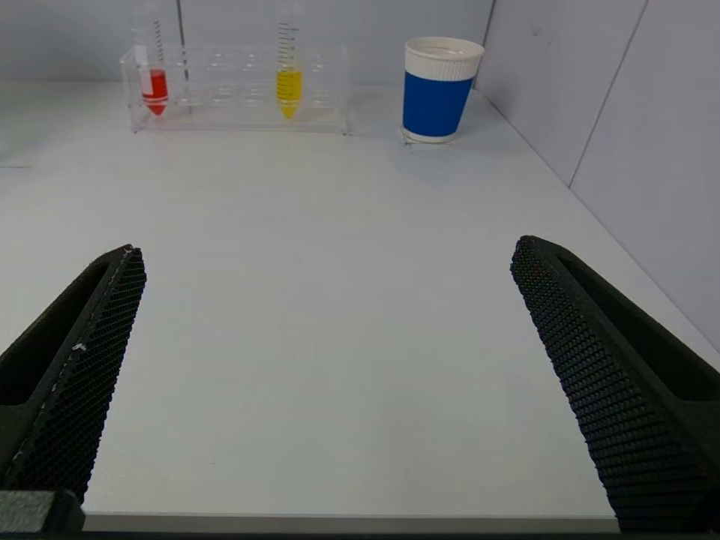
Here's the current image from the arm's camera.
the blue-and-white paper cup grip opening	0.063 m.
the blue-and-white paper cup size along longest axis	0.110 m.
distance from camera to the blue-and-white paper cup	0.460 m.
